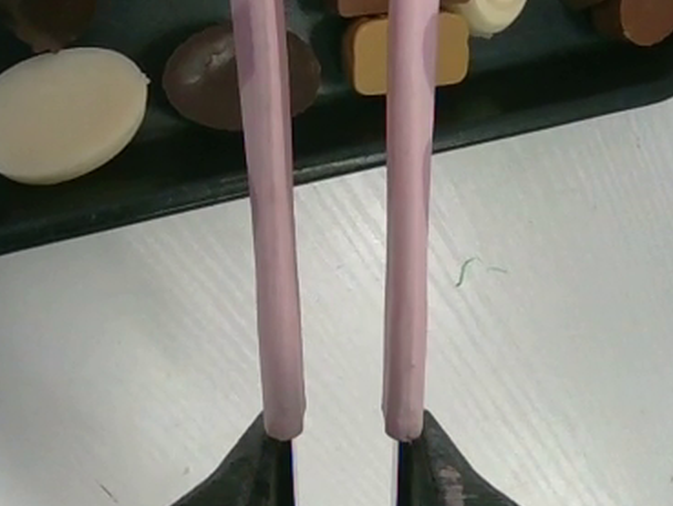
What depth does the camera see pixel [86, 33] at? No need to be exact. Tell me briefly.
Somewhere near 7 inches.
How far does the camera sit from pixel [208, 432]? No need to be exact. Tell me briefly.
Around 9 inches.
Which is further off, pixel [117, 17] or pixel [535, 145]? Tell me briefly.
Pixel [535, 145] is further away.
